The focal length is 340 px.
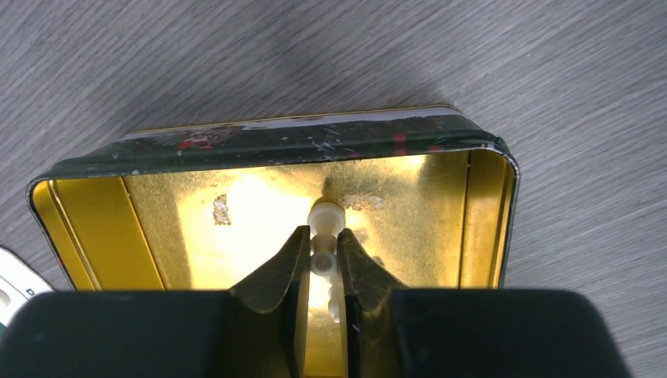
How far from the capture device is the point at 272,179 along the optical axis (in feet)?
0.543

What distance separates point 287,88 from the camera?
151mm

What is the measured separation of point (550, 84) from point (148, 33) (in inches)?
6.79

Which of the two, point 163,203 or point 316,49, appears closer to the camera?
point 316,49

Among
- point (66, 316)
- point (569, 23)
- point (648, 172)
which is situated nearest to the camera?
point (66, 316)

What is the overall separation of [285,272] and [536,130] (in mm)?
127

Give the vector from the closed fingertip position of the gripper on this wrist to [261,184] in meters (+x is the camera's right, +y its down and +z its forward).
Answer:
(-0.030, -0.022, 0.018)

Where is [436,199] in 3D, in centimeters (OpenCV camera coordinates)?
(5.1, 0.3, 16.3)

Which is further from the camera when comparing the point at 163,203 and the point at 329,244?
the point at 163,203

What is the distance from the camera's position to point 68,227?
13.4 cm

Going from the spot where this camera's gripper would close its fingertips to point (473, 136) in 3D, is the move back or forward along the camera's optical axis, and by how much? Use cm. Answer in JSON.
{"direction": "back", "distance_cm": 4.5}

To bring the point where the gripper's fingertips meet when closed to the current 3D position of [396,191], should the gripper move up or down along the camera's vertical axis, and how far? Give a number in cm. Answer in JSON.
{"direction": "up", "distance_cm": 1.9}

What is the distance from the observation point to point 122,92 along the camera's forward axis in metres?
0.158

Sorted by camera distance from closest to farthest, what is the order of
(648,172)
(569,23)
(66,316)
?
(66,316), (569,23), (648,172)

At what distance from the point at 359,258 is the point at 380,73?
8.3cm

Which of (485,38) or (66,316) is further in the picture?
(485,38)

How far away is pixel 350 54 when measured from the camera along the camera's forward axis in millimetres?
143

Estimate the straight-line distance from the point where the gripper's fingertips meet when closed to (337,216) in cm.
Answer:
1.4

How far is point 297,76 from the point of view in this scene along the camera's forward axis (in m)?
0.148

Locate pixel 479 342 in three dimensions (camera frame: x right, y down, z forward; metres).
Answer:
(0.014, 0.014, 0.031)

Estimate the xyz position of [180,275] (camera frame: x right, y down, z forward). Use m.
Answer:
(-0.086, 0.048, 0.196)

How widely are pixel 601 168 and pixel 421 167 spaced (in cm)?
8.1

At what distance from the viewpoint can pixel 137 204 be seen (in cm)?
17.8

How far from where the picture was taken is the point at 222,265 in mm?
191

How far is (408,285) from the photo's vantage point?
186 mm

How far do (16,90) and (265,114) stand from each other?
12.1 centimetres

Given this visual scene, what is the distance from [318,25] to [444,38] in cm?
5.1
